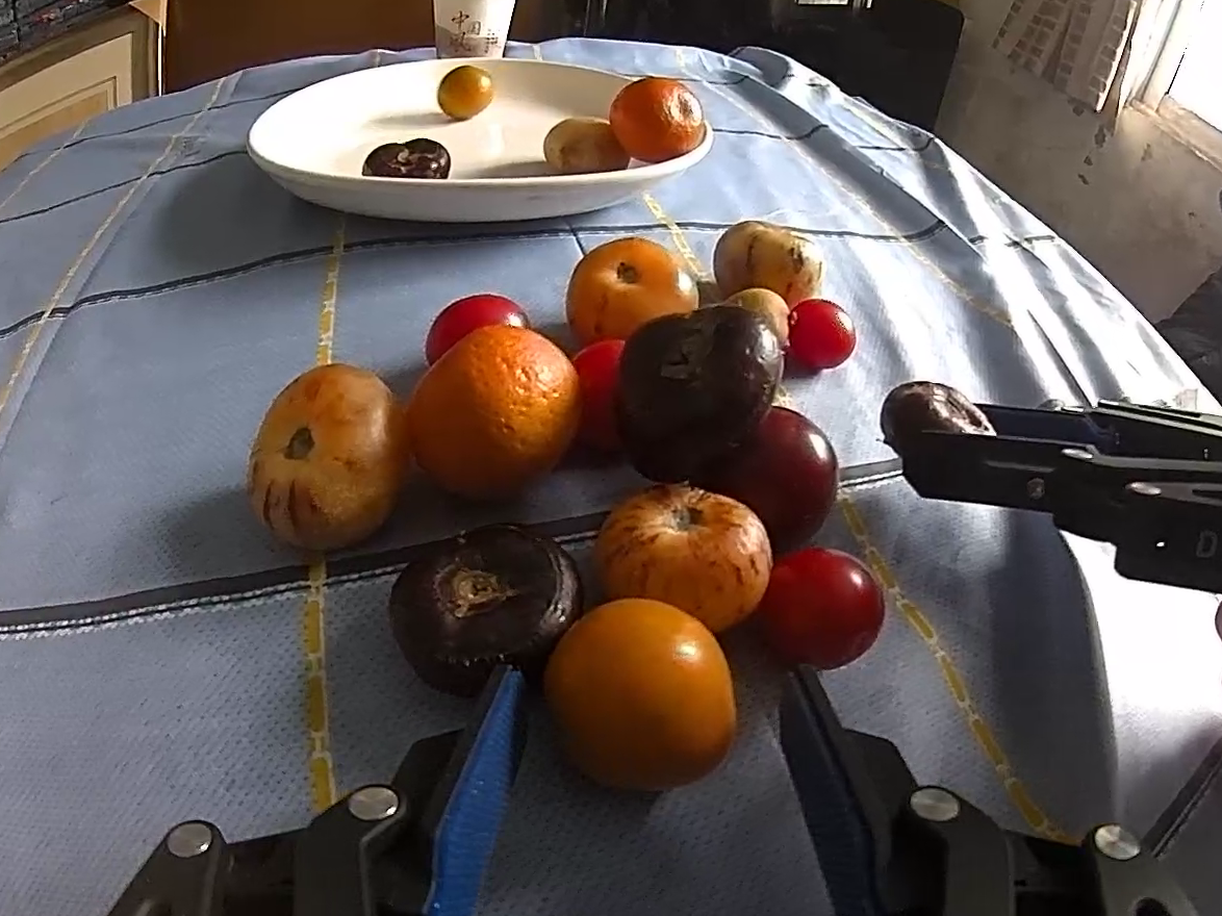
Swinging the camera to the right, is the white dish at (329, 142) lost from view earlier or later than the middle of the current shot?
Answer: Earlier.
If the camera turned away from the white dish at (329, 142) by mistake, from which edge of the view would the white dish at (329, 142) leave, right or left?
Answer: Left.
